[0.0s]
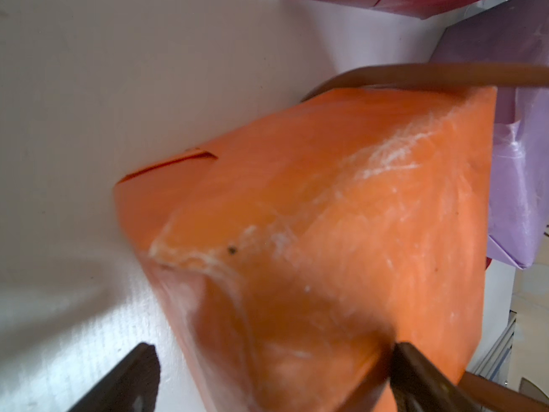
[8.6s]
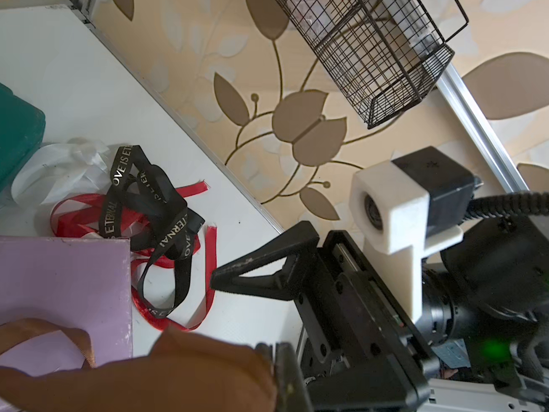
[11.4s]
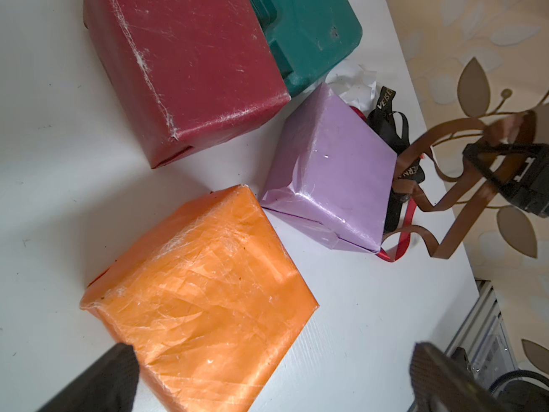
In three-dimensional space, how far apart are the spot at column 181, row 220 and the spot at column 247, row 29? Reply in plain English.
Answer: 17.5 centimeters or so.
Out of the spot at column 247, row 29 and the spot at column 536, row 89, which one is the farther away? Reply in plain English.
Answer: My answer is the spot at column 536, row 89.
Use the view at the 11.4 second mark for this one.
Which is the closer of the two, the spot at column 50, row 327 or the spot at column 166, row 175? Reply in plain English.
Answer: The spot at column 50, row 327 is closest.
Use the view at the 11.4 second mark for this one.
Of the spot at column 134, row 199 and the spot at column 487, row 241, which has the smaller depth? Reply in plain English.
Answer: Going with the spot at column 134, row 199.
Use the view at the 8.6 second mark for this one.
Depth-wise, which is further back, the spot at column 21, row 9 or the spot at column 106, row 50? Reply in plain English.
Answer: Looks like the spot at column 106, row 50.
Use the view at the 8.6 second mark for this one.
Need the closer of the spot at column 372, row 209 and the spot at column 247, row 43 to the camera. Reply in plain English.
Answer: It looks like the spot at column 372, row 209 is nearer.
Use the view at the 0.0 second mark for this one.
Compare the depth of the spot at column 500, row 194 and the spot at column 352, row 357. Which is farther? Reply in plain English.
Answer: The spot at column 500, row 194 is the more distant one.
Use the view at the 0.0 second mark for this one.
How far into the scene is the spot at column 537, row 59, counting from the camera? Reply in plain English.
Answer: I'd estimate 16.2 centimeters.
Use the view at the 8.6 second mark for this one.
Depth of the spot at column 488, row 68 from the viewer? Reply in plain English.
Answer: Roughly 42.2 centimeters from the viewpoint.
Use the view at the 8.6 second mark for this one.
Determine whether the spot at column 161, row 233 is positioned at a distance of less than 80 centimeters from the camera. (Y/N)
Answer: Y
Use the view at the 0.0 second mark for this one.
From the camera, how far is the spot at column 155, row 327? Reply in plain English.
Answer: 12.2 centimeters or so.
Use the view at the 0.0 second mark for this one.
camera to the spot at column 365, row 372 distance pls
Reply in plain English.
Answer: That's 8.0 centimeters.
